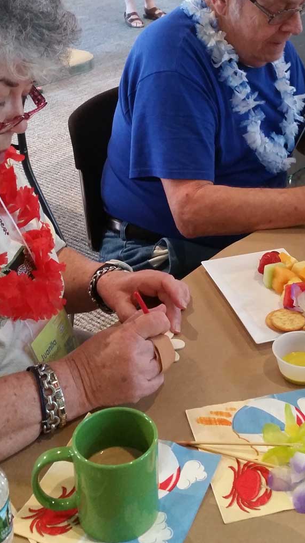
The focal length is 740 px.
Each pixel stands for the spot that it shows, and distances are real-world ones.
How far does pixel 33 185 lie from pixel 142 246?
495mm

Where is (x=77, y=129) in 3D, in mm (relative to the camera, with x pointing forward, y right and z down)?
(1859, -189, -359)

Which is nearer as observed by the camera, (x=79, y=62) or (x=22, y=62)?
(x=22, y=62)

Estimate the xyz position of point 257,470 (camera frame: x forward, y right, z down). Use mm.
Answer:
(942, 132, 247)

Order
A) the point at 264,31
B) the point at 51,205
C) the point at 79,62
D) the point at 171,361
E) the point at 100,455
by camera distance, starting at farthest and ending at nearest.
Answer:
the point at 79,62, the point at 51,205, the point at 264,31, the point at 171,361, the point at 100,455

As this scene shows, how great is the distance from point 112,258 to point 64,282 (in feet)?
1.43

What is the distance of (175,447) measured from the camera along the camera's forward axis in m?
0.98

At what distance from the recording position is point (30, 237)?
1286 millimetres

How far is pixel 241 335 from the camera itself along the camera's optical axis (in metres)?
1.19

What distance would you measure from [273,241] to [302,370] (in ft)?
1.47

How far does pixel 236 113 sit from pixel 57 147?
2.43m

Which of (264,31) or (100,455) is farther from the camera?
(264,31)

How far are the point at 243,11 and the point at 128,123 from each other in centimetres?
38

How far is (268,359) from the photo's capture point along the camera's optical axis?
114 centimetres

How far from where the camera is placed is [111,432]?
92 cm

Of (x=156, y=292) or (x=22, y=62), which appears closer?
(x=22, y=62)

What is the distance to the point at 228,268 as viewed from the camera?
1.35 m

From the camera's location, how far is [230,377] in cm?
110

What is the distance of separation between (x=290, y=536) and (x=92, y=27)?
18.0 feet

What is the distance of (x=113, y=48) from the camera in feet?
17.4

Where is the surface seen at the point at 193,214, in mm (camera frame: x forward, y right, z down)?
(1537, 84, -119)

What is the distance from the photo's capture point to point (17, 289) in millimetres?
1157

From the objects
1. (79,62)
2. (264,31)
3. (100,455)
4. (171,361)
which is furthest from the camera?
(79,62)
